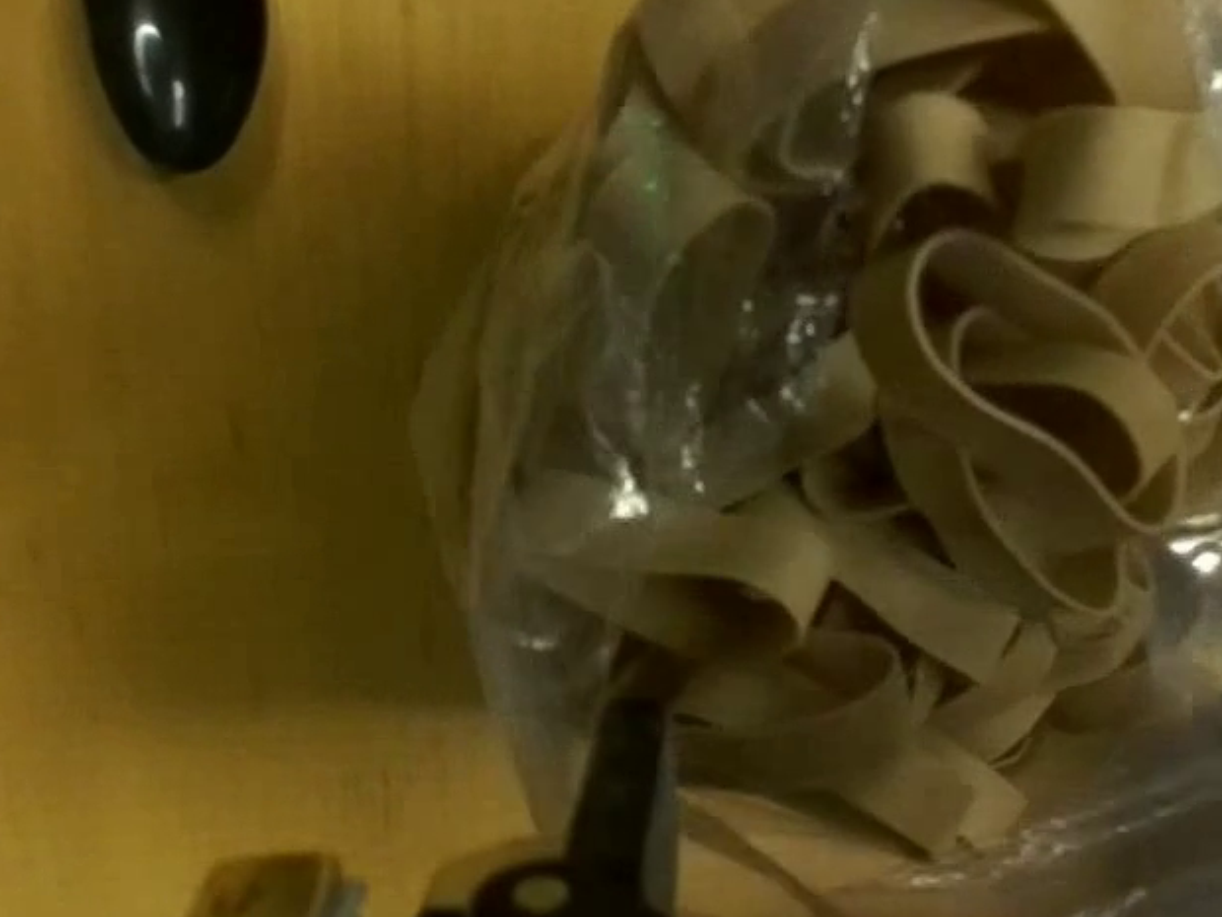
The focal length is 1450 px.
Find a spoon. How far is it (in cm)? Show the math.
Pixel: (176, 28)
Endpoints: (87, 30), (267, 30)
Apparent size = 267 − 87 = 180 px
Physical size ≈ 3.4 cm
Distance from the camera = focal length × physical size / apparent size = 1450 × 3.4 / 180 = 27.4 cm
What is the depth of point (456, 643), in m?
0.375
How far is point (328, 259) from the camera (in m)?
0.322
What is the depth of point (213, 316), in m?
0.326
